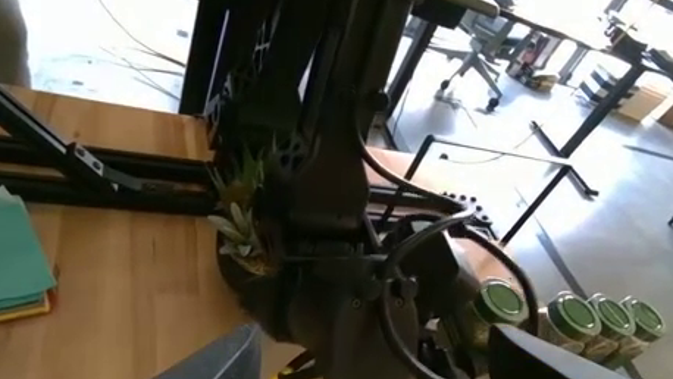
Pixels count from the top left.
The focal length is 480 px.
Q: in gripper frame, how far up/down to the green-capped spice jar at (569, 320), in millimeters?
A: 130 mm down
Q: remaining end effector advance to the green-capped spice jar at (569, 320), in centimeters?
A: 25.6 cm
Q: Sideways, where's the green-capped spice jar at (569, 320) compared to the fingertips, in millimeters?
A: 187 mm to the right
